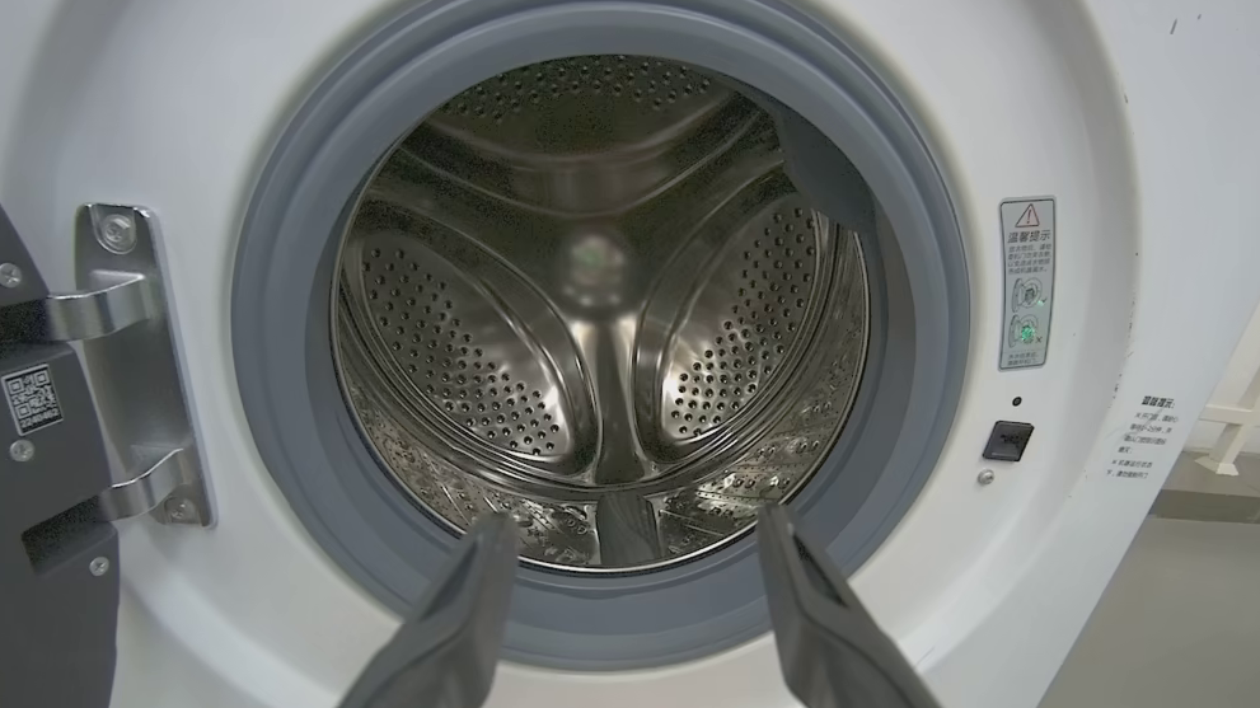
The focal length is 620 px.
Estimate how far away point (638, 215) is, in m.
0.564
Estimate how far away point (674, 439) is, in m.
0.694
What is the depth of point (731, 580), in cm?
38.8
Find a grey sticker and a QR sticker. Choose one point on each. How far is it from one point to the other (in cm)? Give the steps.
Grey sticker: at (1025, 282), depth ~ 29.0 cm
QR sticker: at (31, 399), depth ~ 19.9 cm
Offset in the image plane ~ 38.9 cm
Depth offset = 29.0 - 19.9 = 9.1 cm
Distance = sqrt(offset in the image plane**2 + depth offset**2) = sqrt(38.9**2 + 9.1**2) = 40.0 cm
